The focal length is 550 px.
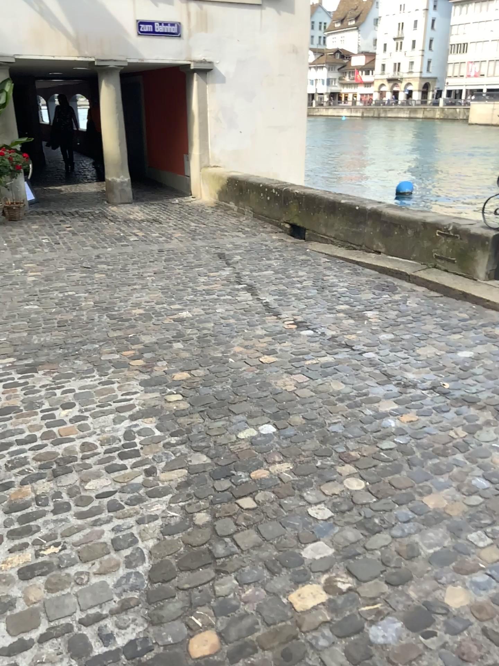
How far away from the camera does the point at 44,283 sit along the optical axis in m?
4.94

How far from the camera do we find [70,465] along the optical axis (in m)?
2.44

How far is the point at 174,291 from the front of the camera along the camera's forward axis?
483 centimetres

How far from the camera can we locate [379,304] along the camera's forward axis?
15.3ft

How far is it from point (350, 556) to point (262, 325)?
7.68ft

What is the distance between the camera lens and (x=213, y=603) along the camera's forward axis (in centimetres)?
178

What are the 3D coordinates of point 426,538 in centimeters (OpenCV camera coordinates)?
(66, 79, 207)

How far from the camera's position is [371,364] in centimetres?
354

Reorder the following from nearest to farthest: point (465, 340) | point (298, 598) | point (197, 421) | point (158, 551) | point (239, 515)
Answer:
point (298, 598) → point (158, 551) → point (239, 515) → point (197, 421) → point (465, 340)

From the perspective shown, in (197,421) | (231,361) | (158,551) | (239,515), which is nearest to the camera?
(158,551)

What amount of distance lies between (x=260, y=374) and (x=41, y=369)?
1311 mm

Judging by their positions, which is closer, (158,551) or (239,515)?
(158,551)

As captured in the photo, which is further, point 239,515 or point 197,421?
point 197,421

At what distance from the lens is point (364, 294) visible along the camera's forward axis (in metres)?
4.95

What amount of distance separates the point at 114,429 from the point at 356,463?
3.87 feet

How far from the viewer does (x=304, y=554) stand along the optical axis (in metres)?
1.98

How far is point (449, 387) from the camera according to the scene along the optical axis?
3.25 m

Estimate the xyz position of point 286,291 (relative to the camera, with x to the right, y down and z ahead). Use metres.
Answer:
(0.34, -0.31, 4.98)

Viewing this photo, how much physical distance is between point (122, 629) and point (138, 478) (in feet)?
2.48

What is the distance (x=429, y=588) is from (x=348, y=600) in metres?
0.29

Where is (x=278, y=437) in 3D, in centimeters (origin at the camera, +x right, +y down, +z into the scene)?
(15, 55, 272)

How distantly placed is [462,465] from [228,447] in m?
1.07

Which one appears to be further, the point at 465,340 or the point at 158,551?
the point at 465,340
